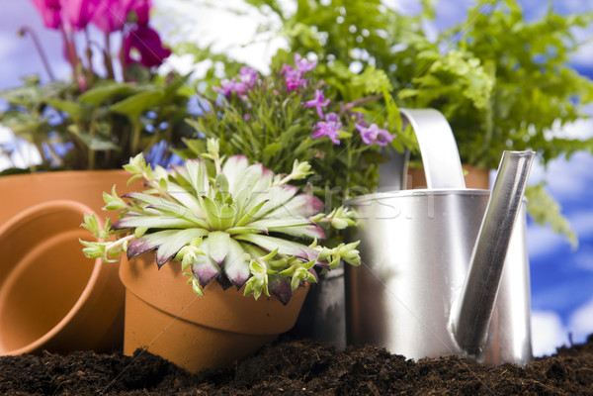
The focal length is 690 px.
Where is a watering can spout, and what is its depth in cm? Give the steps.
Position in the image: (490, 252)
Edges: (465, 351), (518, 151)
Apparent size = √((518 - 465)² + (351 - 151)²) = 207 px
Actual size ≈ 11.6 cm
Depth = focal length · actual size / apparent size = 690 · 11.6 / 207 = 38.7 cm
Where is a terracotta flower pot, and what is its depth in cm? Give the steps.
Position in the image: (197, 316)
Edges: (126, 304), (288, 330)
Apparent size = √((288 - 126)² + (330 - 304)²) = 164 px
Actual size ≈ 9.7 cm
Depth = focal length · actual size / apparent size = 690 · 9.7 / 164 = 40.8 cm
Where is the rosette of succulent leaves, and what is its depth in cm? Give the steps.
Position in the image: (223, 225)
Edges: (87, 215), (356, 243)
Apparent size = √((356 - 87)² + (243 - 215)²) = 270 px
Actual size ≈ 16.1 cm
Depth = focal length · actual size / apparent size = 690 · 16.1 / 270 = 41.1 cm
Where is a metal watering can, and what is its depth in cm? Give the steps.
Position in the image: (445, 259)
Edges: (437, 356), (445, 119)
Apparent size = √((445 - 437)² + (356 - 119)²) = 237 px
Actual size ≈ 14.7 cm
Depth = focal length · actual size / apparent size = 690 · 14.7 / 237 = 42.8 cm
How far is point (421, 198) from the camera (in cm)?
42.3
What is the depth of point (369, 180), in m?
0.531
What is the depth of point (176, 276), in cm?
39.5
